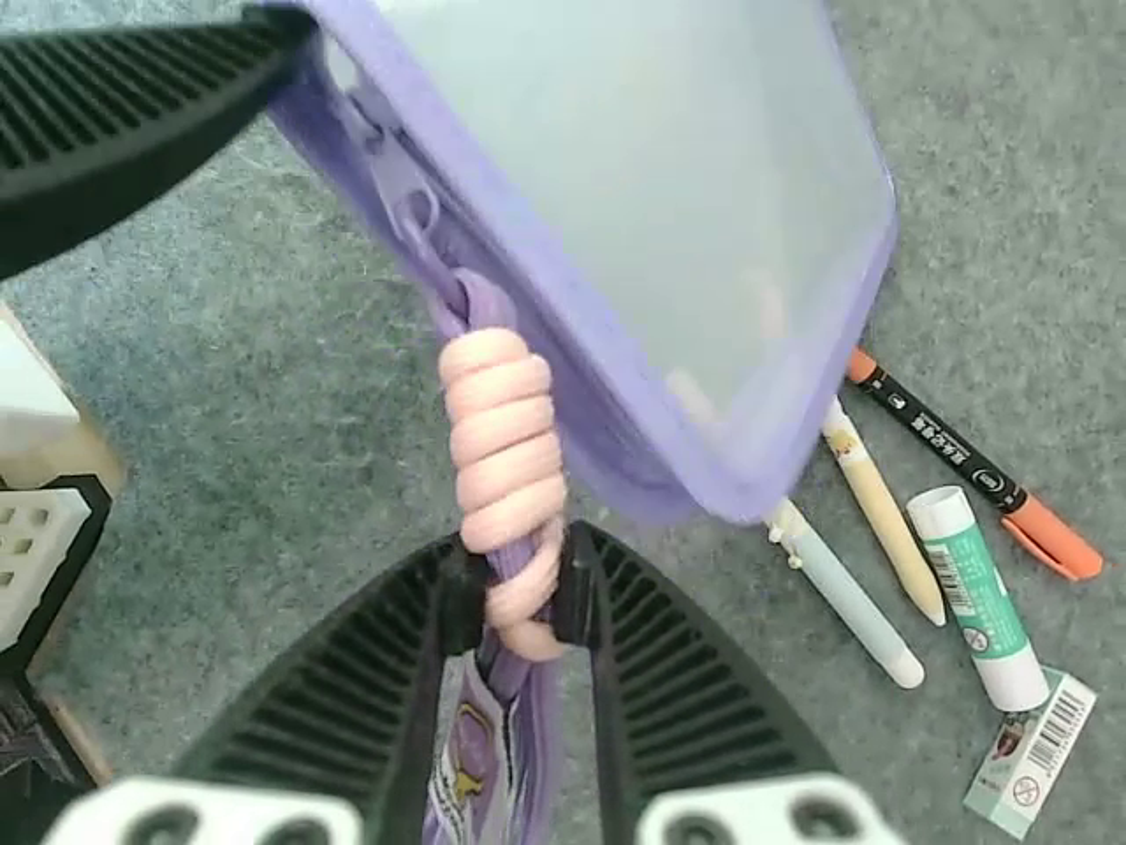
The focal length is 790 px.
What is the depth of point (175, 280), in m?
0.265
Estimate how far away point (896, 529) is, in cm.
28.2
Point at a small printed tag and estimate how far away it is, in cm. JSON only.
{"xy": [470, 782], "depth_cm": 14.0}
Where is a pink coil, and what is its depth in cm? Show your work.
Position in the image: (505, 453)
Endpoints: (489, 330), (533, 660)
Span in the image = √((533 − 489)² + (660 − 330)²) = 333 px
Actual span ≈ 5.4 cm
Distance = focal length × actual span / span in the image = 790 × 5.4 / 333 = 12.8 cm
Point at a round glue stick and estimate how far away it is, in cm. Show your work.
Position in the image: (940, 511)
Endpoints: (930, 490), (1026, 709)
Span in the image = √((1026 − 930)² + (709 − 490)²) = 239 px
Actual span ≈ 8.2 cm
Distance = focal length × actual span / span in the image = 790 × 8.2 / 239 = 27.1 cm
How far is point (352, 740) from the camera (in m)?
0.086
